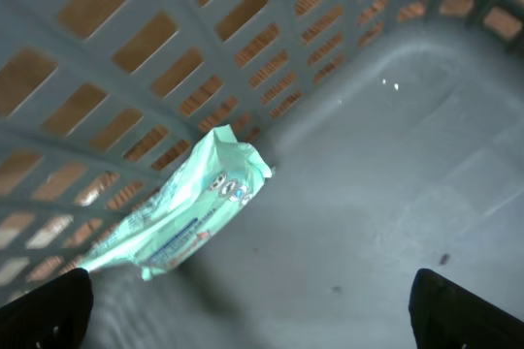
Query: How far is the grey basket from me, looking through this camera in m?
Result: 0.211
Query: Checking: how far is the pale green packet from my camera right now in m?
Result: 0.194
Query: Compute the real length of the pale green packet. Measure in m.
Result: 0.109
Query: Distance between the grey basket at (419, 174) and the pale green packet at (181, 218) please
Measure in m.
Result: 0.160
